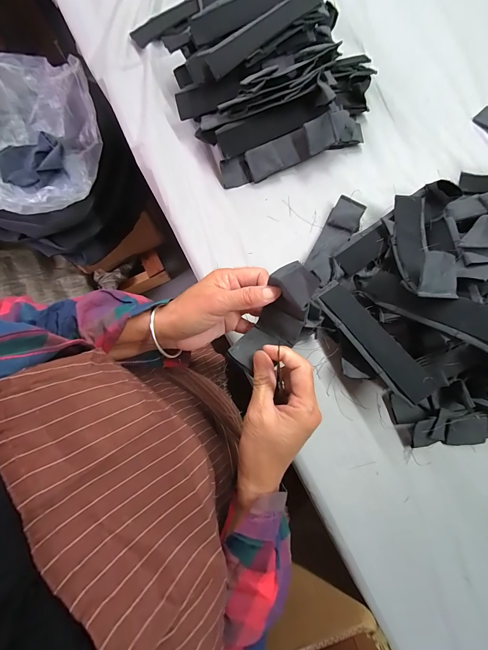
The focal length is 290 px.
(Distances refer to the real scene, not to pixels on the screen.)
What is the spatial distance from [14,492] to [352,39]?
75.9 centimetres

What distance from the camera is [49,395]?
191 millimetres

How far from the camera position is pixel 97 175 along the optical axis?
31.23 inches

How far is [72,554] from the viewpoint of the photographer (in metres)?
0.160

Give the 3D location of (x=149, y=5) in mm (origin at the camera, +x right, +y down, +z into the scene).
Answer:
(-175, -603, 554)

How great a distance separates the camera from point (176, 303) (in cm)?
27.5

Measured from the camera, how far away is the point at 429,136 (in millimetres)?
489

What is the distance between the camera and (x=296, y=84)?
41.1 centimetres

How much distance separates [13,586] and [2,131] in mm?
1050

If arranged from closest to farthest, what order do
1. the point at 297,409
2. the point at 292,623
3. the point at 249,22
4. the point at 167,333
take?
the point at 297,409, the point at 167,333, the point at 292,623, the point at 249,22

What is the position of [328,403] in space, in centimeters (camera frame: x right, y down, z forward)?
(12.5, 11.4, 41.2)

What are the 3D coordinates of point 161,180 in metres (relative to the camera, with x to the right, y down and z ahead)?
(-0.136, -0.244, 0.493)

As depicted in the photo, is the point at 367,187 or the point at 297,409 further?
the point at 367,187

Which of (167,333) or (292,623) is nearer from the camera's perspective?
(167,333)

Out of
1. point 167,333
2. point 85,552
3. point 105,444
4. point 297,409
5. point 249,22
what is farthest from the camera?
point 249,22

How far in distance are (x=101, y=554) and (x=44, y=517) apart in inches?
1.51

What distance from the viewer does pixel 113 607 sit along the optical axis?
0.149 m

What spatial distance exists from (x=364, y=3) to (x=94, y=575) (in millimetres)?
896

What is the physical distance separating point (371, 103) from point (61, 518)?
680mm

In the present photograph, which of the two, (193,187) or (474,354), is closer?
(474,354)

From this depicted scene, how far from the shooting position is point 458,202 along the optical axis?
1.401 ft

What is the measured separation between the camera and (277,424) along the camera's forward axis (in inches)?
9.43

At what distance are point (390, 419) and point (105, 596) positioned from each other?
0.374 metres
